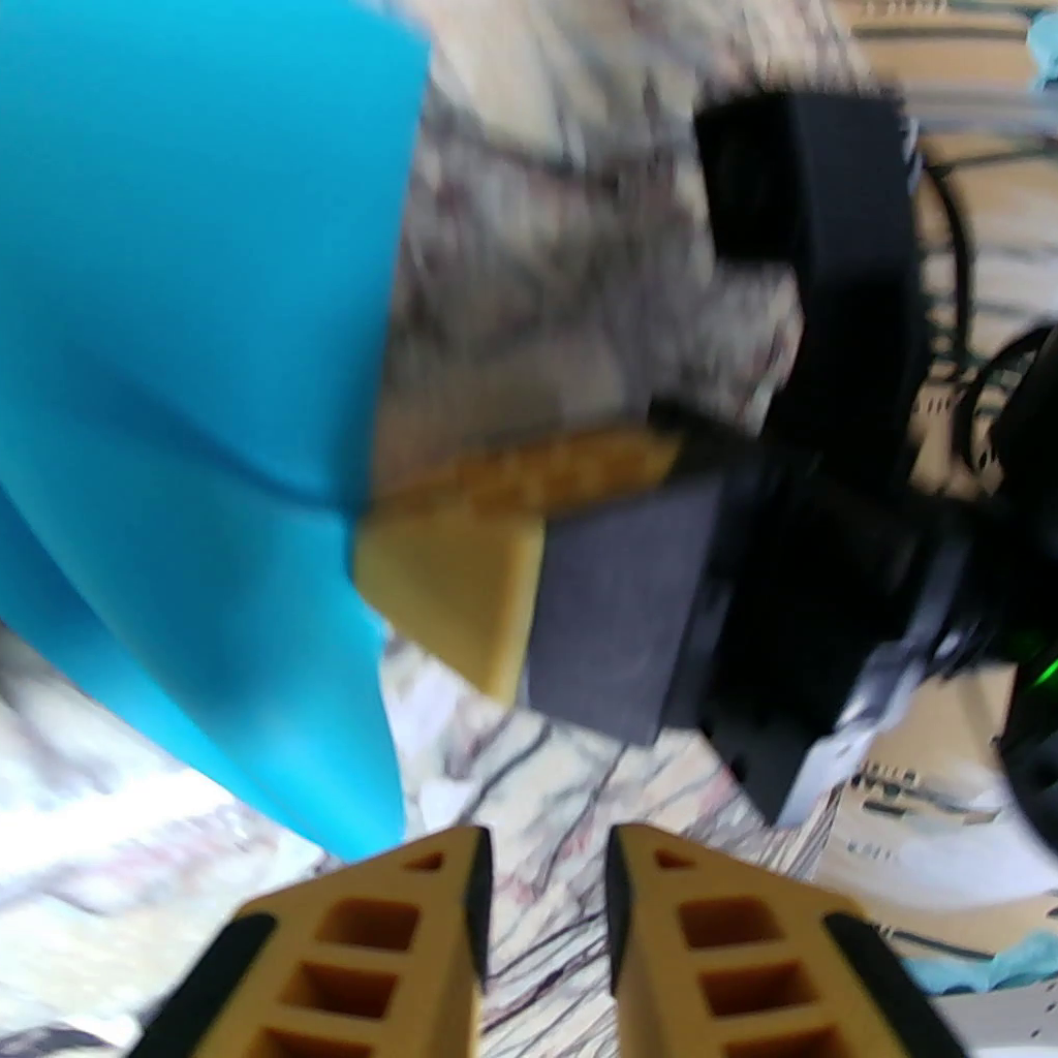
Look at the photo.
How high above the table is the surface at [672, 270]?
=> Its height is 0.0 centimetres.
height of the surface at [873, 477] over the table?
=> Its height is 8.7 centimetres.
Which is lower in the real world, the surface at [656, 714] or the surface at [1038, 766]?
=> The surface at [656, 714] is lower.
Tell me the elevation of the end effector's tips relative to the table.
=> The tips are 6.4 centimetres up.
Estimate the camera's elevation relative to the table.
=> It's 11.8 centimetres up.
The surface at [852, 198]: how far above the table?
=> It's 8.4 centimetres up.
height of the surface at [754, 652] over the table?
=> It's 7.0 centimetres up.
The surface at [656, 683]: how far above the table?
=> It's 5.8 centimetres up.
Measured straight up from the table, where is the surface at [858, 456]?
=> It's 8.2 centimetres up.
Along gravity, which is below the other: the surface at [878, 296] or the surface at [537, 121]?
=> It's the surface at [537, 121].
